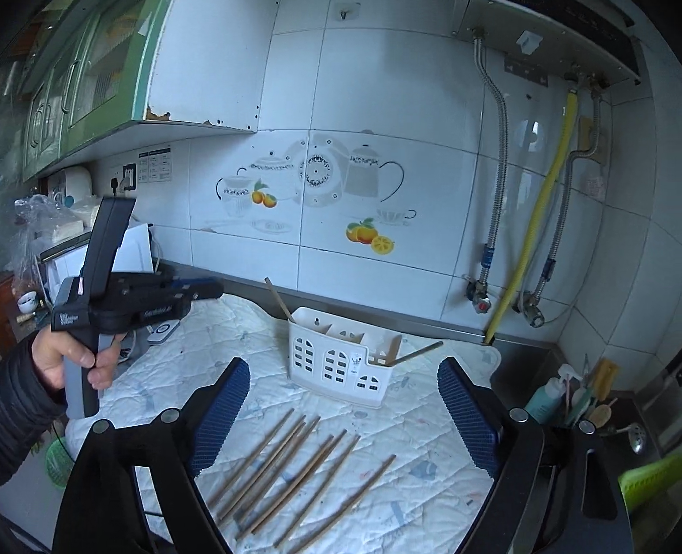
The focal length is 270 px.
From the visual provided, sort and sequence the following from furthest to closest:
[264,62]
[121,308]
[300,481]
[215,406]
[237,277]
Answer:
1. [237,277]
2. [264,62]
3. [300,481]
4. [121,308]
5. [215,406]

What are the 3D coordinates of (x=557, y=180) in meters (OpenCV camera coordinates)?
(0.430, -0.199, 0.386)

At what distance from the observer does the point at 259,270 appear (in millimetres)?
633

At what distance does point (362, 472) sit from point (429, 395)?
231 millimetres

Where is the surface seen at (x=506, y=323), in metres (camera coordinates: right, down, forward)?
(0.369, 0.100, 0.517)

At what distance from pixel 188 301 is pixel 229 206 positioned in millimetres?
433

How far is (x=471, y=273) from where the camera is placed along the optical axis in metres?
0.507

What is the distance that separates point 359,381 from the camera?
1.459 ft

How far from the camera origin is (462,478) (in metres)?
0.311

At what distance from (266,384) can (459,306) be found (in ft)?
1.403

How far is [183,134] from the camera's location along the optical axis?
0.455m

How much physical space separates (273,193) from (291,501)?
1.863 ft

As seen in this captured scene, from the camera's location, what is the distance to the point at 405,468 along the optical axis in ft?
1.114

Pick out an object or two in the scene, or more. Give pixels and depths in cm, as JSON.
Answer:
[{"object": "loose chopsticks", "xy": [304, 475], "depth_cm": 31.6}, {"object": "wooden utensil handle", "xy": [415, 354], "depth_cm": 37.6}, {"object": "white utensil caddy", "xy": [338, 363], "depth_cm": 44.0}]

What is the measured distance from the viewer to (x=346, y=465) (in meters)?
0.341

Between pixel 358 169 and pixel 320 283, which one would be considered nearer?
pixel 358 169

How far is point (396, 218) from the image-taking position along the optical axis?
20.10 inches

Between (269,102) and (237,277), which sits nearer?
(269,102)
